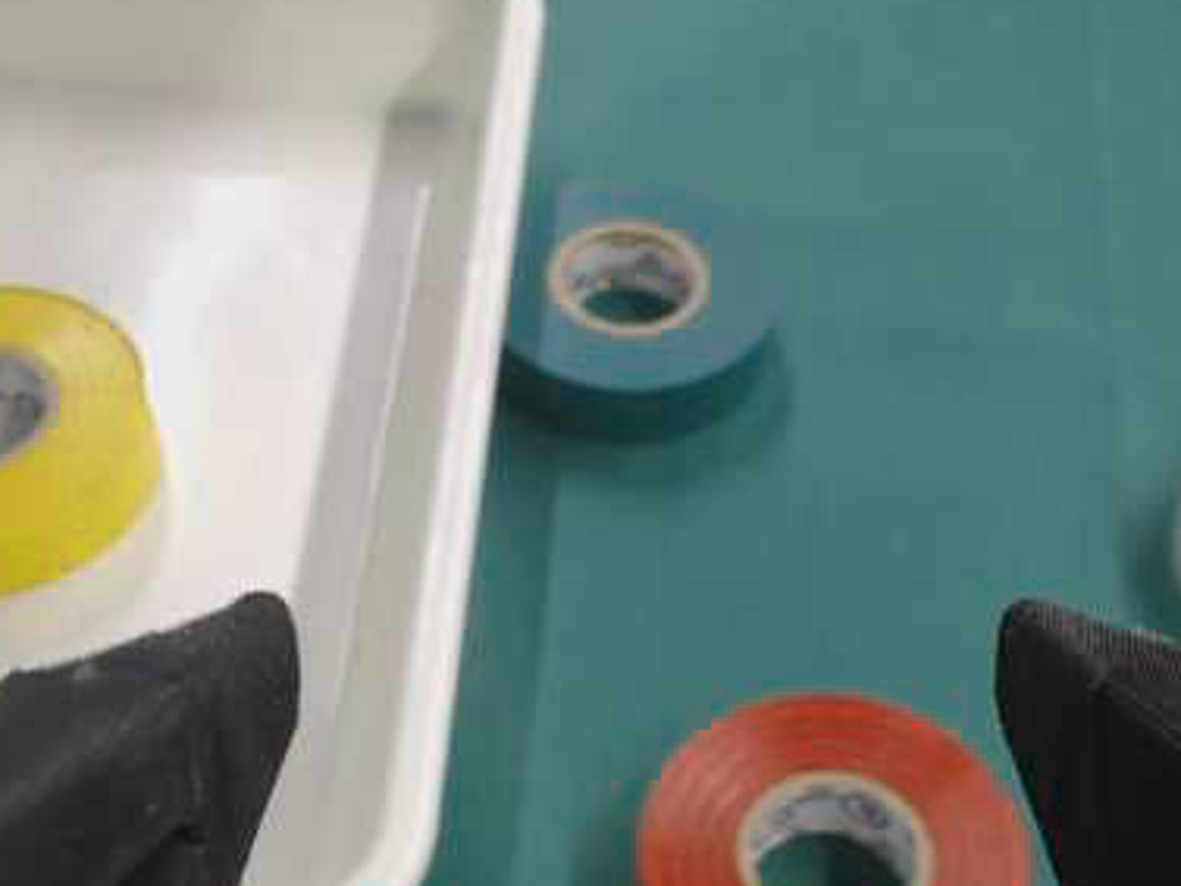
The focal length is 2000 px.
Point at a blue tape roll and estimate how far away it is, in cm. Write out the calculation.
Position in the image: (643, 345)
Edges: (544, 285), (758, 356)
Size in the image = √((758 − 544)² + (356 − 285)²) = 225 px
Actual size ≈ 5.3 cm
Depth = focal length × actual size / size in the image = 2000 × 5.3 / 225 = 47.1 cm
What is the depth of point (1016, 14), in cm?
56.3
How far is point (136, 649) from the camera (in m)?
0.15
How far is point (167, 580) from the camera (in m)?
0.43
